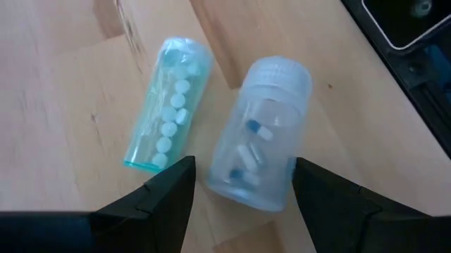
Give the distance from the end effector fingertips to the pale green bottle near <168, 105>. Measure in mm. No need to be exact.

49 mm

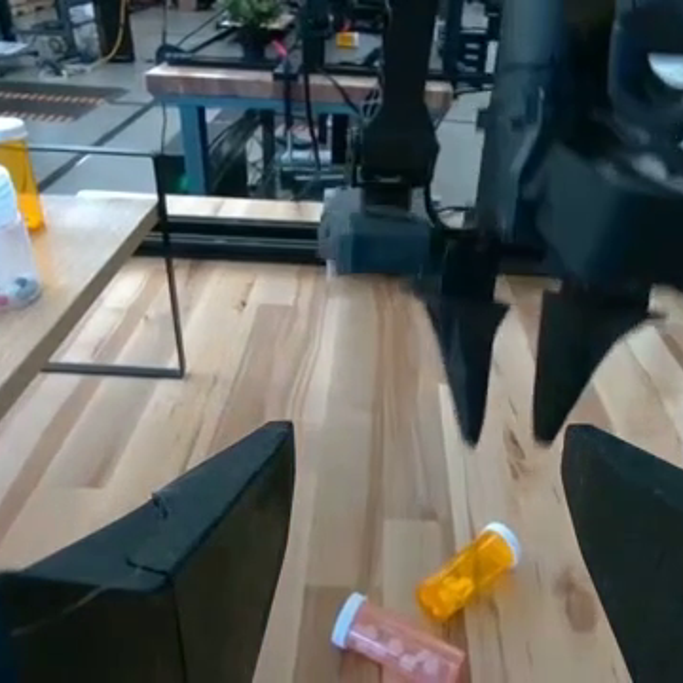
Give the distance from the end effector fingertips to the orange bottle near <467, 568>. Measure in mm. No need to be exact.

259 mm

